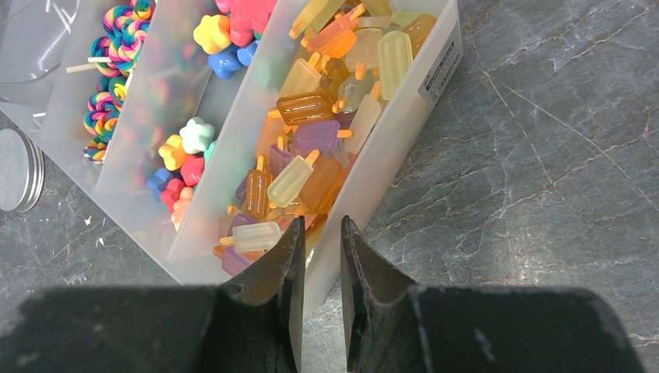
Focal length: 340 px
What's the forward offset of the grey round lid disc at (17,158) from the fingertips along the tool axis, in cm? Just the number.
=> 14.4
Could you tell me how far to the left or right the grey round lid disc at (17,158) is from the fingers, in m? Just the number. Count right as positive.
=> -0.300
